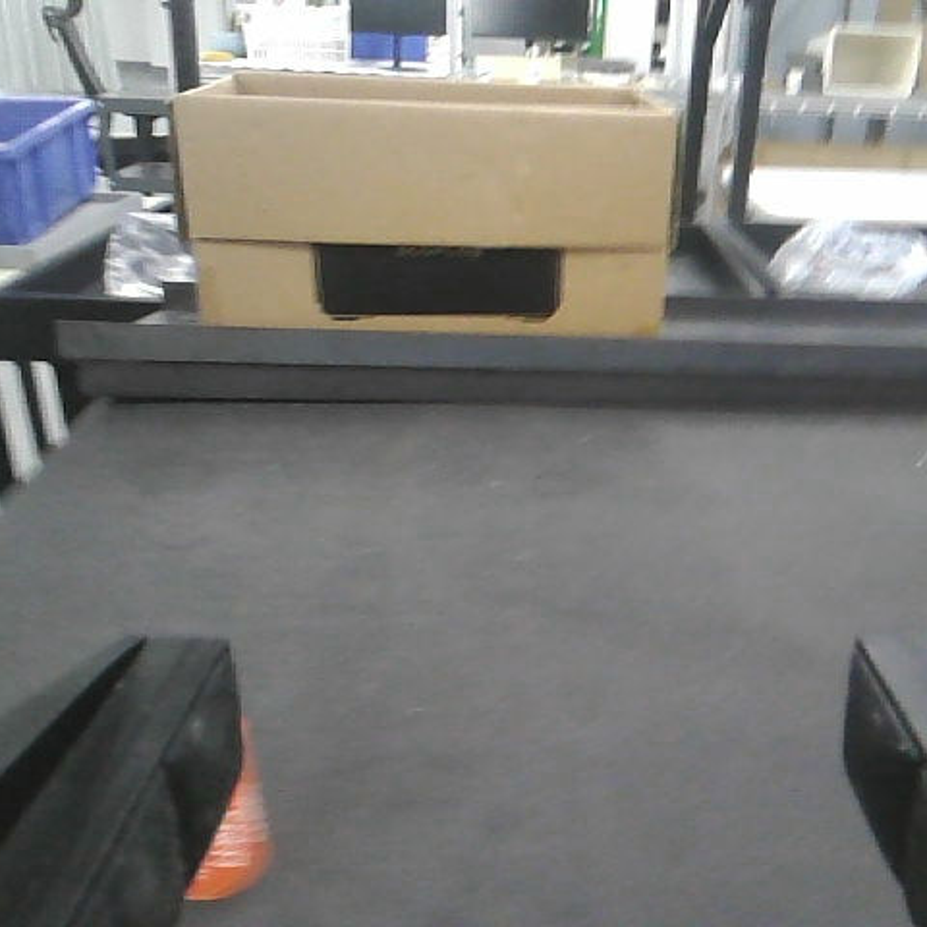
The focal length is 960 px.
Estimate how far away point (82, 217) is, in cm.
164.6
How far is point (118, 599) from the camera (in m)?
0.650
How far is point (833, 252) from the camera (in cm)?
167.6
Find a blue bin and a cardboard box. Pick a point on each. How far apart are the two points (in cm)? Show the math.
Blue bin: at (14, 163), depth: about 141.1 cm
Cardboard box: at (425, 199), depth: about 88.8 cm
Gap across the image: about 68.7 cm
Depth gap = 141.1 - 88.8 = 52.3 cm
Total distance = sqrt(gap across the image^2 + depth gap^2) = sqrt(68.7^2 + 52.3^2) = 86.3 cm
